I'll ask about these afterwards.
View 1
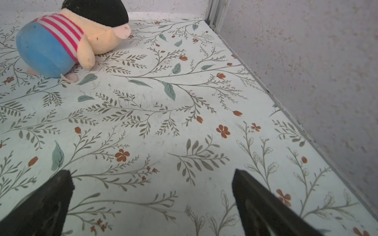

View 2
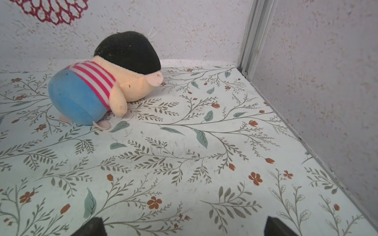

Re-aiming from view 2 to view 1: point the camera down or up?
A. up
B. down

B

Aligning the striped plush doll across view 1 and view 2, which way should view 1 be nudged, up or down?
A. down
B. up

A

